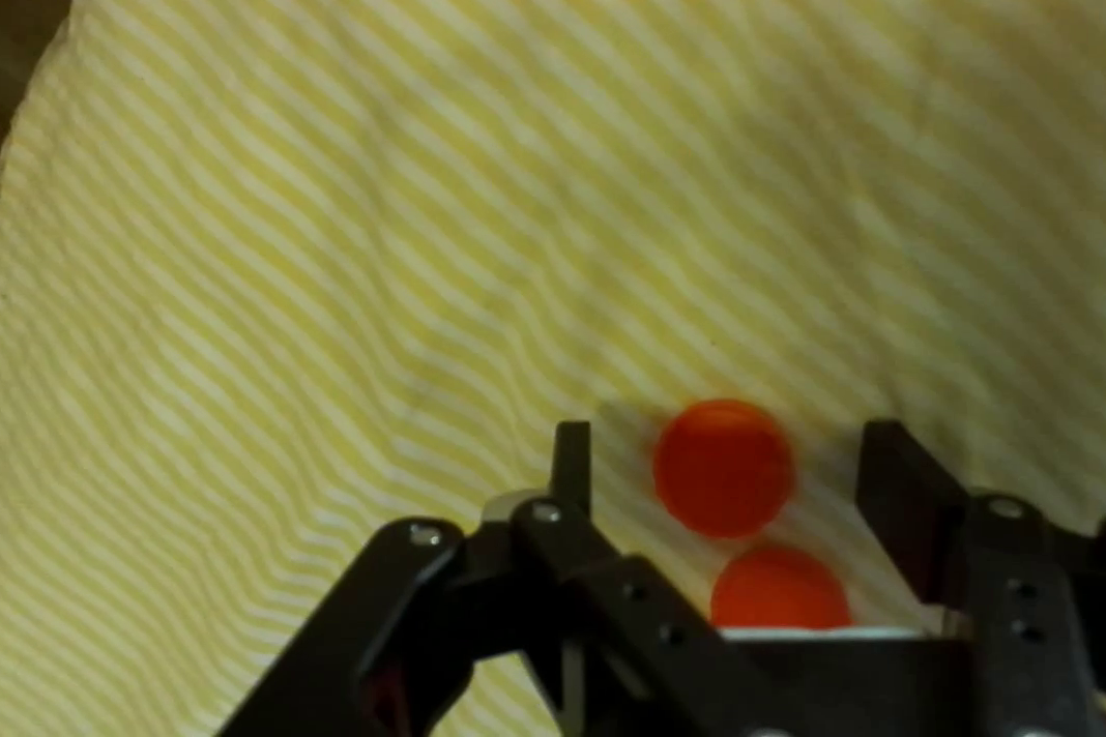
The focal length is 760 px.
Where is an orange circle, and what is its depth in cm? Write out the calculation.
Position in the image: (725, 471)
Opposite edges: (653, 468), (793, 468)
Size in pixels = 793 − 653 = 140 px
Physical size ≈ 3.1 cm
Distance from the camera = focal length × physical size ÷ size in pixels = 760 × 3.1 ÷ 140 = 16.8 cm
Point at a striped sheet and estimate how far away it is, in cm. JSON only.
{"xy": [384, 228], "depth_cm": 18.7}
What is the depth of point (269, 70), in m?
0.19
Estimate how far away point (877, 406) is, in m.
0.16
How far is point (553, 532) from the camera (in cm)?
11.8
